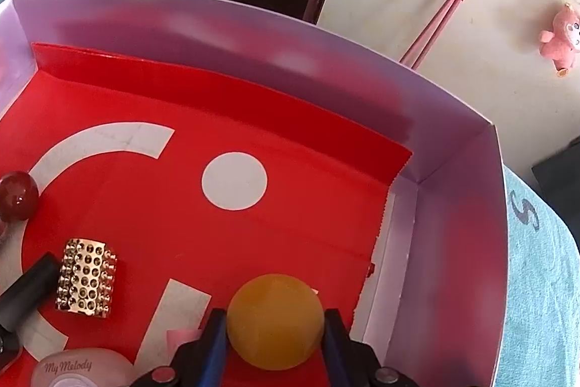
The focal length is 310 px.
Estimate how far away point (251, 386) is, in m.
0.118
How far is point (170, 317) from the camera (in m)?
0.122
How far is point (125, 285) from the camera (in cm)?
12.3
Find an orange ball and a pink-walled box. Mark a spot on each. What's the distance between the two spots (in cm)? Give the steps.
Orange ball: pixel (275, 313), depth ≈ 10.6 cm
Pink-walled box: pixel (431, 307), depth ≈ 11.6 cm
Difference in the image plane ≈ 6.6 cm
Depth difference = 11.6 - 10.6 = 1.0 cm
Straight-line distance = √(difference in the image plane² + depth difference²) = √(6.6² + 1.0²) = 6.7 cm
